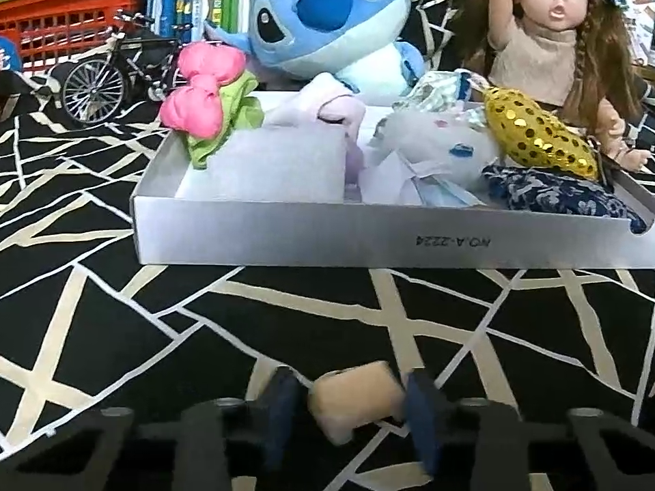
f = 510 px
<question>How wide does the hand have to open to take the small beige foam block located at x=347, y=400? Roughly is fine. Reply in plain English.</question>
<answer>It measures about 19 millimetres.</answer>
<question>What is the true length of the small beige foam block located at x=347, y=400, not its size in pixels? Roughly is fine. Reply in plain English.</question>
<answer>Maybe 29 millimetres.</answer>
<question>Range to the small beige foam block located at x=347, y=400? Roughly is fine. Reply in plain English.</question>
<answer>156 millimetres from the camera.</answer>
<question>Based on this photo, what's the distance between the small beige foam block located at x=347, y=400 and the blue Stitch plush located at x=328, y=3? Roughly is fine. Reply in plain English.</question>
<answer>Straight line: 338 millimetres.</answer>
